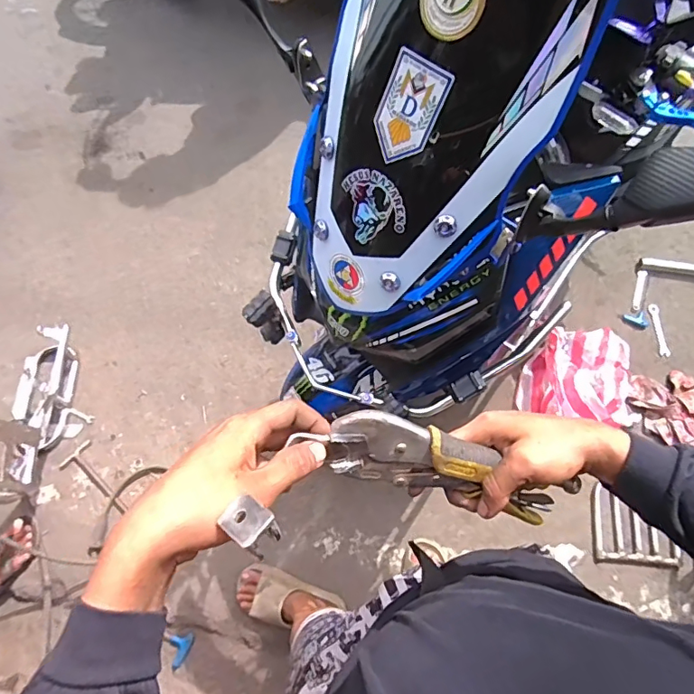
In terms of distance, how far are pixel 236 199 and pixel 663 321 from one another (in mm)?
1583

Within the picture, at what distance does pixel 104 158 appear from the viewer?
1.976 meters

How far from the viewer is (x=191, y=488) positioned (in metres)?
0.339

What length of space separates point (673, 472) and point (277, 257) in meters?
0.831

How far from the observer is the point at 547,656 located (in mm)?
272

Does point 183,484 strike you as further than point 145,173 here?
No

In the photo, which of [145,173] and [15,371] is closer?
[15,371]

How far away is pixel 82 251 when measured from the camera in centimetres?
184.6

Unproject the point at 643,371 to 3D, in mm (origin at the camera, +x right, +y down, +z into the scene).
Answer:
(977, 81, 1551)

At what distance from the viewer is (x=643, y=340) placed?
1588 mm

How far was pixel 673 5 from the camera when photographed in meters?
0.548

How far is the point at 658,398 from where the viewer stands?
4.943ft

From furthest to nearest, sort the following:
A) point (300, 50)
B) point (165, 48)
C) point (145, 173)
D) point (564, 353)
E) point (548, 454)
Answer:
point (165, 48)
point (145, 173)
point (564, 353)
point (300, 50)
point (548, 454)

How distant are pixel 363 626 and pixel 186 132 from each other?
190.9 centimetres

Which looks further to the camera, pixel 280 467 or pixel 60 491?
pixel 60 491

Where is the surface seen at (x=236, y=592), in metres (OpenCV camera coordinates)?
(-0.294, 0.671, 1.450)

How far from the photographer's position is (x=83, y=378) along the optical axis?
1683 millimetres

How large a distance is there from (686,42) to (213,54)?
7.117 feet

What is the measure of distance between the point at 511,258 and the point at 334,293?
28.2 centimetres

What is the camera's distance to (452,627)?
361 millimetres

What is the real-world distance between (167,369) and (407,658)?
1472mm

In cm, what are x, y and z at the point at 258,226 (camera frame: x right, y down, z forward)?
(-30.1, -42.9, 180.1)

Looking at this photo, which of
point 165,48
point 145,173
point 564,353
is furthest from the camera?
point 165,48
